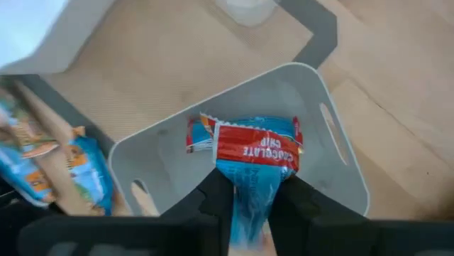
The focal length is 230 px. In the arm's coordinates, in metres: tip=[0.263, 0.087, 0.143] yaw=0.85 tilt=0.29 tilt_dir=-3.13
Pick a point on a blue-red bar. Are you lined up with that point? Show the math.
Blue-red bar: pixel (253, 165)
Going straight down, the gripper lands at: (248, 167)
Offset right in the picture ≈ 0.004 m
Offset up in the picture ≈ 0.012 m
Picture right, in the arm's axes = (cos(yaw), sin(yaw)) = (cos(0.85), sin(0.85)) = (0.660, 0.751)
Picture up, in the arm's axes = (-sin(yaw), cos(yaw)) = (-0.751, 0.660)
Move = offset right × picture right + offset up × picture up = 0.004 × (0.660, 0.751) + 0.012 × (-0.751, 0.660) = (-0.006, 0.011) m
Target = tip + move = (0.263, 0.087) + (-0.006, 0.011) = (0.257, 0.098) m
Distance to move = √((-0.006)² + 0.011²) = 0.013 m
Lined up (within 0.02 m)? 0.013 < 0.02, so yes
